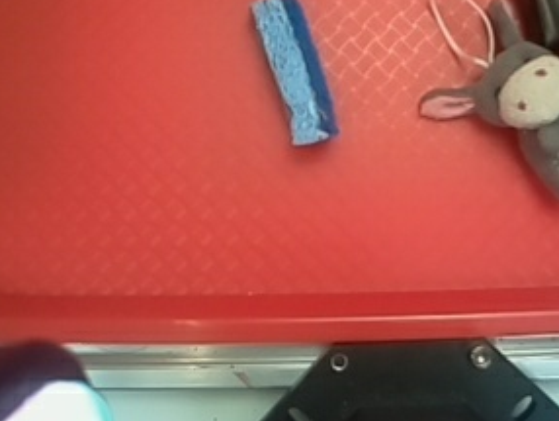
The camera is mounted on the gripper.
Question: Locate the blue sponge and estimate the distance from the camera (centimeters).
Answer: (292, 67), 26.8cm

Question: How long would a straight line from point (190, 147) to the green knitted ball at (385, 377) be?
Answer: I don't see a green knitted ball.

